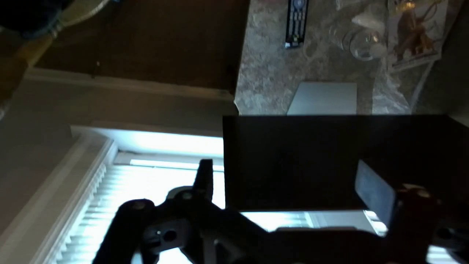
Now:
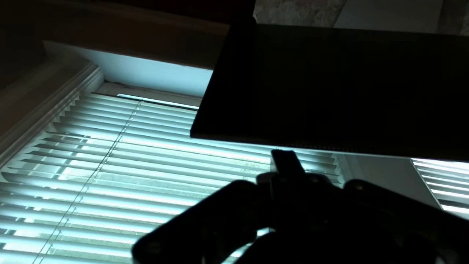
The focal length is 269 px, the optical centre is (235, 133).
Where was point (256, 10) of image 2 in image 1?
[236, 100]
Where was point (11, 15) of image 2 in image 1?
[28, 97]
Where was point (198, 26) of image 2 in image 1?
[183, 92]
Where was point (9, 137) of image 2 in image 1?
[68, 209]
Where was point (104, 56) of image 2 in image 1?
[119, 133]
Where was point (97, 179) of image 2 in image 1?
hidden
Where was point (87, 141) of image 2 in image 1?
hidden
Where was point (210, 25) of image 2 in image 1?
[193, 90]
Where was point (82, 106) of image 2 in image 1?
[110, 177]
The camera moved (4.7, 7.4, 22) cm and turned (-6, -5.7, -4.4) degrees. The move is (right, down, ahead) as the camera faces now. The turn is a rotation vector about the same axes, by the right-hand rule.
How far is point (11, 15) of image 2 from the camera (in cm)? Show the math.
Match in image 1: (28, 97)
Lens distortion: small
Without the rotation = (28, 97) rotated by (6, 5.7, 4.4) degrees = (68, 57)
Disparity in x = 68 - 11 = 57 px
Pixels from centre = 68 - 235 = -167 px
Depth = (focal length · move right - pixels from centre · move ahead) / disparity = (269 · 4.7 - (-167) · 22) / 57 = (1264.3 - (-3674)) / 57 = 4938.3 / 57 = 86.6 cm
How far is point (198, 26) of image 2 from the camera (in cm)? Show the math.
Match in image 1: (183, 92)
Lens distortion: small
Without the rotation = (183, 92) rotated by (6, 5.7, 4.4) degrees = (214, 60)
Disparity in y = 60 - 26 = 34 px
Pixels from centre = 60 - 133 = -73 px
Depth = (focal length · move down - pixels from centre · move ahead) / disparity = (269 · 7.4 - (-73) · 22) / 34 = (1990.6 - (-1606)) / 34 = 3596.6 / 34 = 105.8 cm
